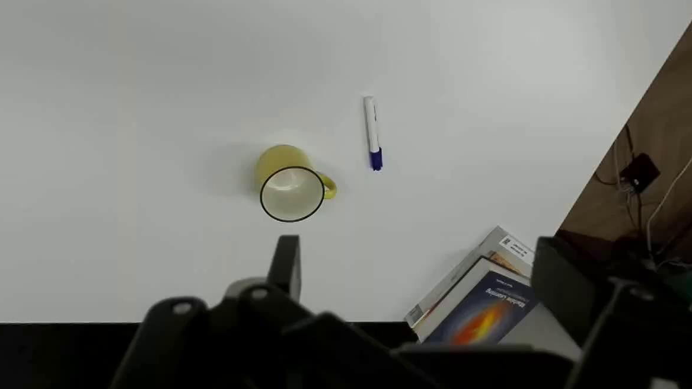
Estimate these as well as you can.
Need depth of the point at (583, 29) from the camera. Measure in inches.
Close to 29 inches.

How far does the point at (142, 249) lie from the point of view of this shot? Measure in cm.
72 centimetres or so.

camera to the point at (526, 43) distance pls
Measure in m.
The camera is 0.71 metres from the point at (526, 43).

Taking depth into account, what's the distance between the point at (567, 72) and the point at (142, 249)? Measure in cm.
Somewhere around 79 centimetres.

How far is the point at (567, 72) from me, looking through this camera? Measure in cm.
Looks like 77 centimetres.

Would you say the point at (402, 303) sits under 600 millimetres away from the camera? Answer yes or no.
no

